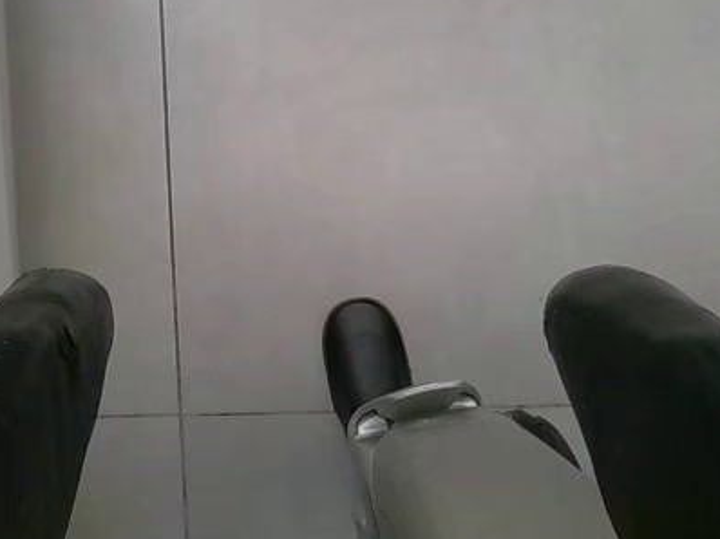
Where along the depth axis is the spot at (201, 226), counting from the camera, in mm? 643
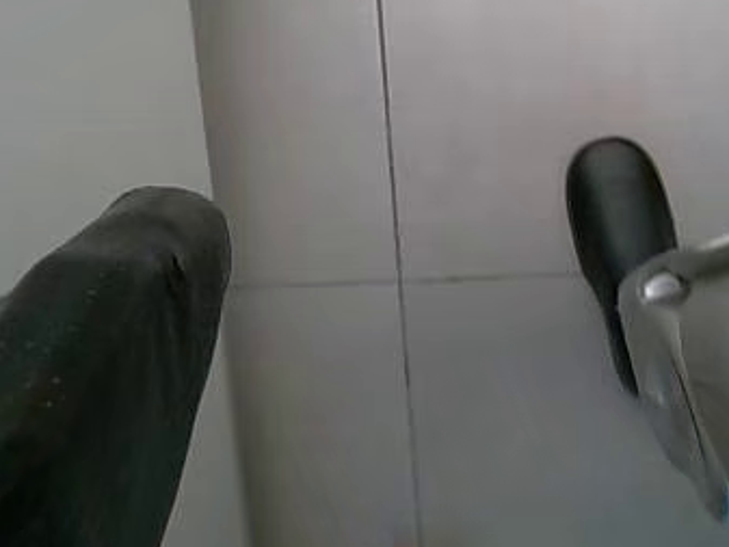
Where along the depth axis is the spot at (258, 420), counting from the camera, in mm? 725
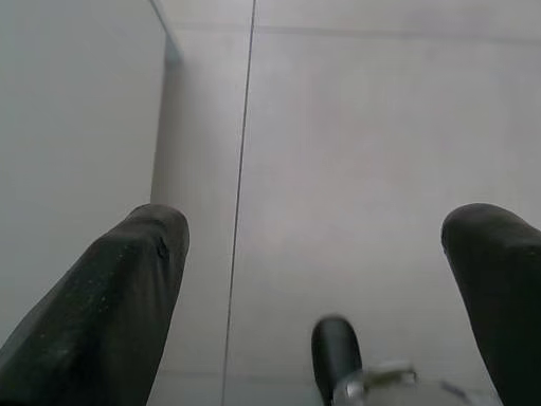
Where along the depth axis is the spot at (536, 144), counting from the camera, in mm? 671
